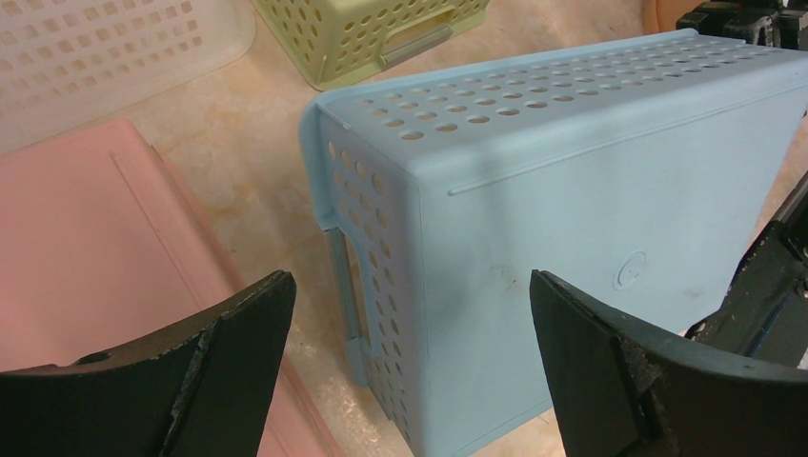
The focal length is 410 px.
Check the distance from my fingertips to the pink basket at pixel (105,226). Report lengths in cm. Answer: Measured from the fingertips, the pink basket at pixel (105,226) is 15.0cm away.
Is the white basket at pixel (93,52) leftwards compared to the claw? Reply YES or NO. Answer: YES
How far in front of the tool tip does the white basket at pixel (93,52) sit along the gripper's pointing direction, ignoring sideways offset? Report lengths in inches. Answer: The white basket at pixel (93,52) lies ahead of the gripper tips, along the gripper axis, by 6.3in.
